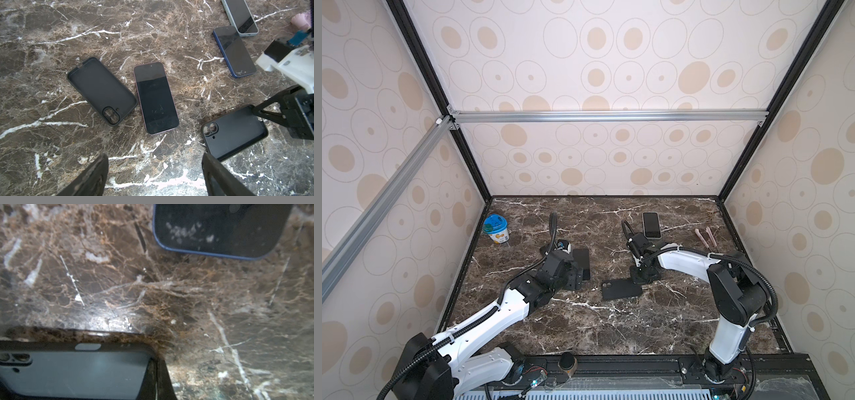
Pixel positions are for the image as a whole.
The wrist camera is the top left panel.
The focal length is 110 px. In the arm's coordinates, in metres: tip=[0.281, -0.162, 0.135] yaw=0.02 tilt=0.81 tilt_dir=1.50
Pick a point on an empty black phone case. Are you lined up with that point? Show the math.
Empty black phone case: at (101, 91)
Where the gripper would land if it went straight down: (147, 149)
Offset right in the picture ≈ -0.100 m
Offset up in the picture ≈ 0.107 m
Picture right, in the arm's axes = (cos(yaw), sin(yaw)) = (cos(0.02), sin(0.02)) = (1.000, 0.020)
Picture up, in the arm's axes = (-sin(yaw), cos(yaw)) = (-0.020, 1.000)
Move = offset right × picture right + offset up × picture up = -0.100 × (1.000, 0.020) + 0.107 × (-0.020, 1.000) = (-0.102, 0.105) m
Target = tip + move = (0.281, -0.162) + (-0.102, 0.105) = (0.179, -0.057) m
Length of the move = √((-0.102)² + 0.105²) = 0.146 m
Lined up (within 0.02 m)? 0.146 ≥ 0.02, so no
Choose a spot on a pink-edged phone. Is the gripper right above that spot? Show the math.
Pink-edged phone: at (156, 98)
Where the gripper would land if it went straight down: (147, 149)
Offset right in the picture ≈ 0.016 m
Offset up in the picture ≈ 0.095 m
Picture right, in the arm's axes = (cos(yaw), sin(yaw)) = (cos(0.02), sin(0.02)) = (1.000, 0.020)
Picture up, in the arm's axes = (-sin(yaw), cos(yaw)) = (-0.020, 1.000)
Move = offset right × picture right + offset up × picture up = 0.016 × (1.000, 0.020) + 0.095 × (-0.020, 1.000) = (0.014, 0.095) m
Target = tip + move = (0.281, -0.162) + (0.014, 0.095) = (0.295, -0.067) m
Length of the move = √(0.014² + 0.095²) = 0.096 m
Lined up (within 0.02 m)? 0.096 ≥ 0.02, so no
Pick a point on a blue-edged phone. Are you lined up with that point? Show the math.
Blue-edged phone: at (235, 50)
Where the gripper would land if it went straight down: (147, 149)
Offset right in the picture ≈ 0.231 m
Offset up in the picture ≈ 0.228 m
Picture right, in the arm's axes = (cos(yaw), sin(yaw)) = (cos(0.02), sin(0.02)) = (1.000, 0.020)
Picture up, in the arm's axes = (-sin(yaw), cos(yaw)) = (-0.020, 1.000)
Move = offset right × picture right + offset up × picture up = 0.231 × (1.000, 0.020) + 0.228 × (-0.020, 1.000) = (0.226, 0.233) m
Target = tip + move = (0.281, -0.162) + (0.226, 0.233) = (0.507, 0.071) m
Length of the move = √(0.226² + 0.233²) = 0.325 m
Lined up (within 0.02 m)? 0.325 ≥ 0.02, so no
